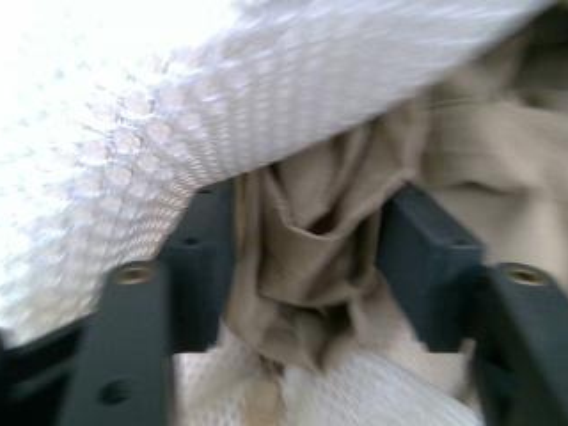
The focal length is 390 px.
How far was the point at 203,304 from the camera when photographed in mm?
76

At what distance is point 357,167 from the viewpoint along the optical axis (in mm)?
102

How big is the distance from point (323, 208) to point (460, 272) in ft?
0.120

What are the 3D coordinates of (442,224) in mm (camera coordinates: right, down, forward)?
(33, 2, 81)

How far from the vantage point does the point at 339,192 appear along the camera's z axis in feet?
0.328

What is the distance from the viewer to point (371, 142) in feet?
0.337

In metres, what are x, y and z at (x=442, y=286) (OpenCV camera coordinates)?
(0.031, 0.014, 0.074)

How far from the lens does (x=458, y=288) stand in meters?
0.074

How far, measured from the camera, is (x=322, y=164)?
0.100m

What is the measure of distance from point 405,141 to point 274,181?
1.41 inches

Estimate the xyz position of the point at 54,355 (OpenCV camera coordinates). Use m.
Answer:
(-0.037, 0.023, 0.061)

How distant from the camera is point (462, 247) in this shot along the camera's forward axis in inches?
2.86

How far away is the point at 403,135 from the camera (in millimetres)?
100

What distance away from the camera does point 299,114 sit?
9.4 cm
